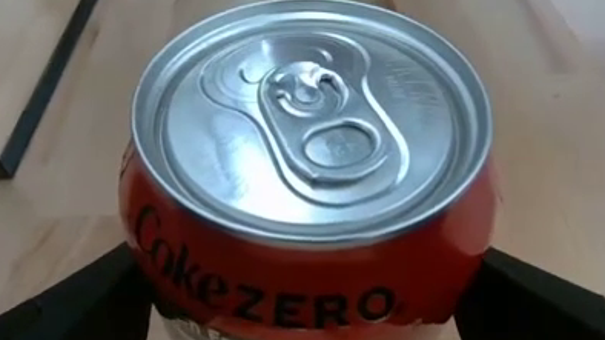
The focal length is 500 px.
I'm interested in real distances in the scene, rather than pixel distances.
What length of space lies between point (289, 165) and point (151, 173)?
0.02m

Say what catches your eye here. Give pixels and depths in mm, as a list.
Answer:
- red can [307,197]: 74 mm

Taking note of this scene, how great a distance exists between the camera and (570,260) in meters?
0.20

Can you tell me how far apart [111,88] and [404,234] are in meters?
0.24

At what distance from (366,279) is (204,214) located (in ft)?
0.08

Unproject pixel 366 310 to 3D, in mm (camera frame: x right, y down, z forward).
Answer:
(9, 21, 76)

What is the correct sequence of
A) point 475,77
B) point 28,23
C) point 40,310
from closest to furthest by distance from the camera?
point 40,310
point 475,77
point 28,23

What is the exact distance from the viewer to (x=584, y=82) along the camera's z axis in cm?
27.2

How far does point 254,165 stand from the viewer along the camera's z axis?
0.08 m

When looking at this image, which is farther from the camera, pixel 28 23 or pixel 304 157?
pixel 28 23

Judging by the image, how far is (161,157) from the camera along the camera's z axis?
7.7 centimetres

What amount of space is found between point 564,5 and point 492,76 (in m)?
0.09

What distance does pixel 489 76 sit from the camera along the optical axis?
0.28 meters

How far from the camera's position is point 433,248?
7.7 cm

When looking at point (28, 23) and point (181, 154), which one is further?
point (28, 23)

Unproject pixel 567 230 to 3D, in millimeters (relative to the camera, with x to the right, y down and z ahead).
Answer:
(107, 24, 212)

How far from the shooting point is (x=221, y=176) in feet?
0.25

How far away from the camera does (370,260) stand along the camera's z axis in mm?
73
